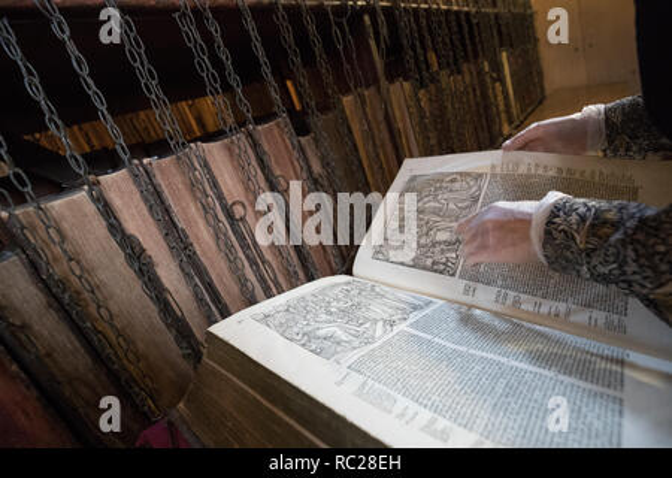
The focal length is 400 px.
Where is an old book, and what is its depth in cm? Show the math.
Position in the image: (112, 295)
Edges: (50, 199), (178, 399)
Size in pixels = sqrt((178 - 50)^2 + (399 - 199)^2) = 237 px
Physical size ≈ 29.0 cm
Distance = focal length * physical size / size in pixels = 400 * 29.0 / 237 = 48.9 cm
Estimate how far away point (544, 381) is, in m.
0.373
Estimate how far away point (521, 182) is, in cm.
52.1
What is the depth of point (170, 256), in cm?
51.9
